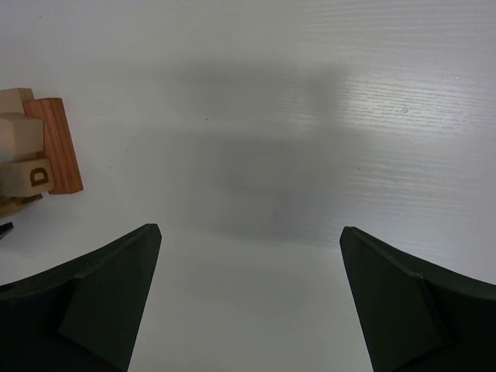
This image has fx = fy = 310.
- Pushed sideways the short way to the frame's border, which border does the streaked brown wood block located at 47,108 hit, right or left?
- left
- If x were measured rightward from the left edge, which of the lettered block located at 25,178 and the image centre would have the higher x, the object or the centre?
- the centre
